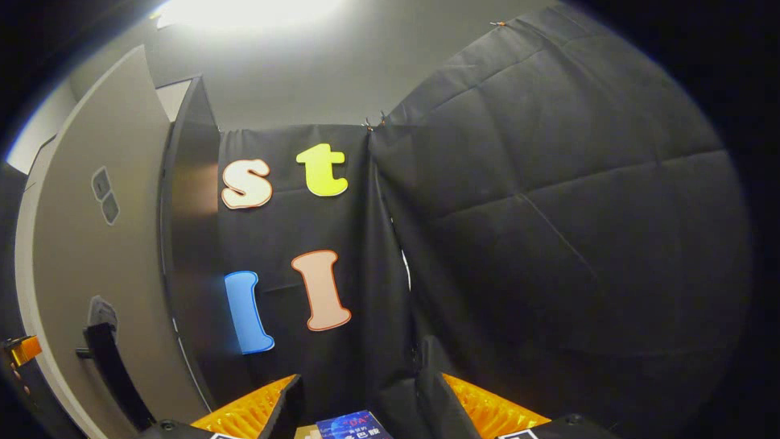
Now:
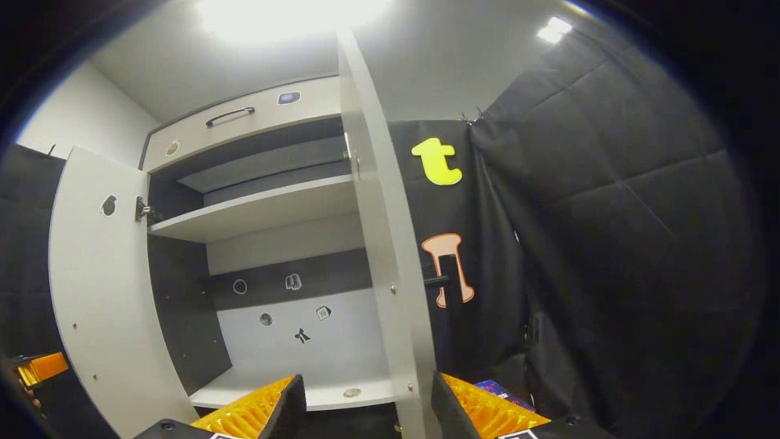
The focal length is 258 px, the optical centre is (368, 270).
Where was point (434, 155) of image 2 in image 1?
[320, 163]
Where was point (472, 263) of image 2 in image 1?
[349, 283]
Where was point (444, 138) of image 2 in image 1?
[337, 144]
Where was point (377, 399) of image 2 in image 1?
hidden
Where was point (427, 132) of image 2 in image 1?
[319, 137]
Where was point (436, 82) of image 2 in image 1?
[347, 85]
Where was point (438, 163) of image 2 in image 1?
[323, 171]
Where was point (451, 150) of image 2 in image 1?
[341, 157]
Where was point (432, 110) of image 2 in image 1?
[333, 114]
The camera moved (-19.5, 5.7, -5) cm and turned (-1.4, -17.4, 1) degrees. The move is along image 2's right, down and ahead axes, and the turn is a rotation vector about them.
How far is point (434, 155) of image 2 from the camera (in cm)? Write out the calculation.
Match in image 1: (320, 163)
Lens distortion: too large to triangulate
Estimated depth ~ 100.4 cm
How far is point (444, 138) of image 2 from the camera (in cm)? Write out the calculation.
Match in image 1: (337, 144)
Lens distortion: too large to triangulate
Estimated depth ~ 101.3 cm
